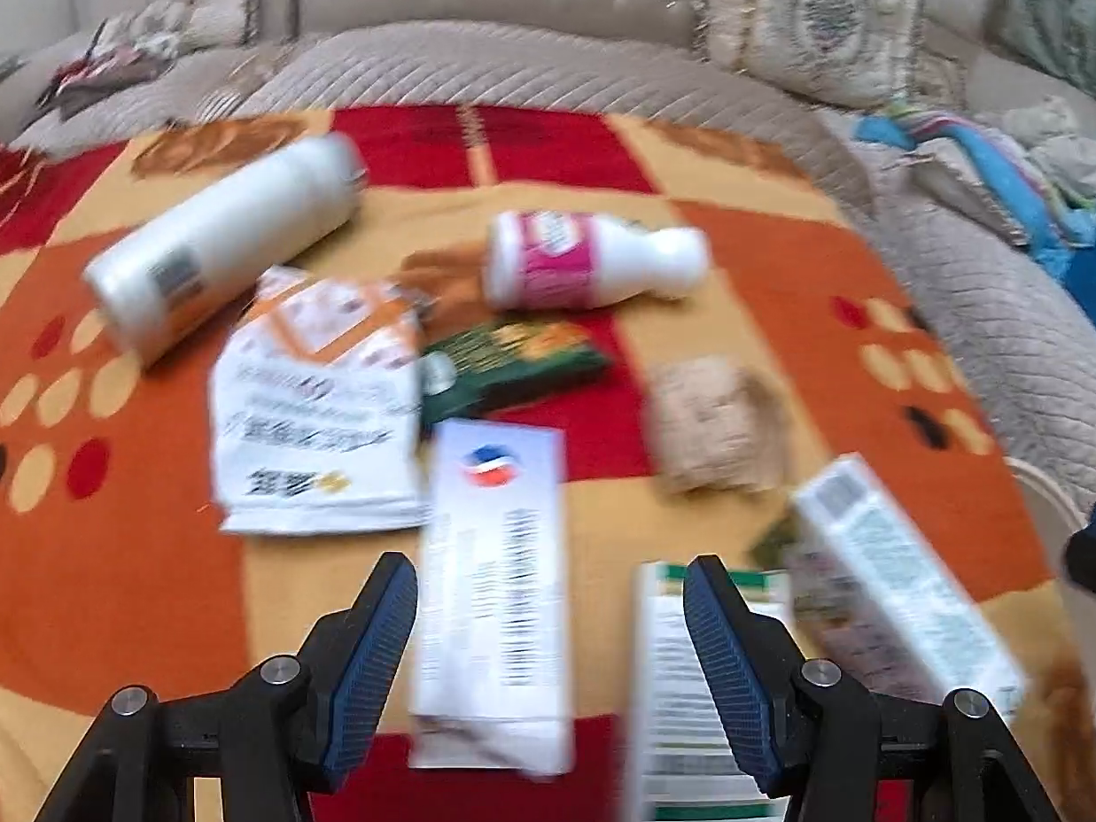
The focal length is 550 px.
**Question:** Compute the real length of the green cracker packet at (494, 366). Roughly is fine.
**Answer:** Around 8 cm.

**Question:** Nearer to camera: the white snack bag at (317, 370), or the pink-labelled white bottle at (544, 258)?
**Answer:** The white snack bag.

